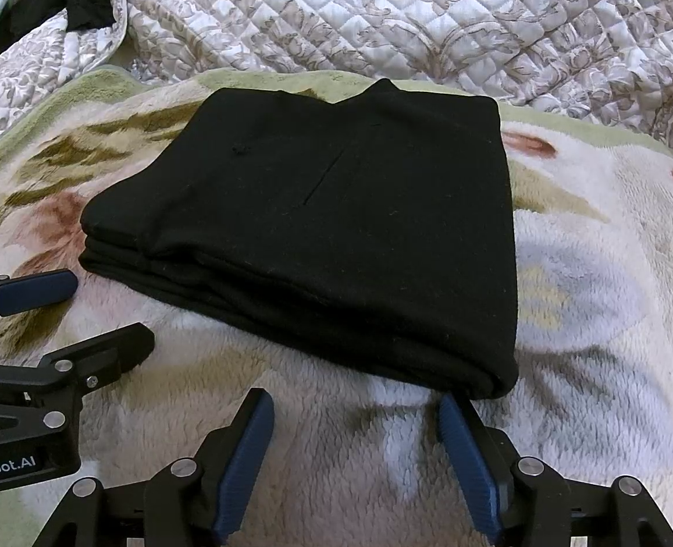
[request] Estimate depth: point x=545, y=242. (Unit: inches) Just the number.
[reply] 6
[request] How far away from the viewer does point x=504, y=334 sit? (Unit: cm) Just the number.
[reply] 10
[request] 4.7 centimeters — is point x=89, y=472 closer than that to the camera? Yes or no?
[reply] no
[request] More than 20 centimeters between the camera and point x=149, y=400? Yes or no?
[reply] no
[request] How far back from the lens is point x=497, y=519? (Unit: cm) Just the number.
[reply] 6
